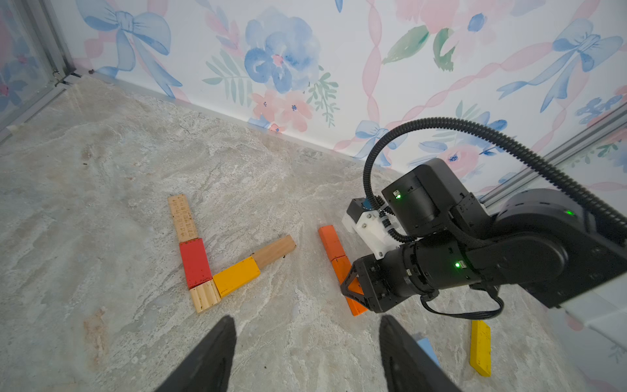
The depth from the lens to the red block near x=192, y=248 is 30.6 cm.
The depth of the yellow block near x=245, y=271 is 31.6 cm.
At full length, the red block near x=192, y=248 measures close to 6.0 cm.
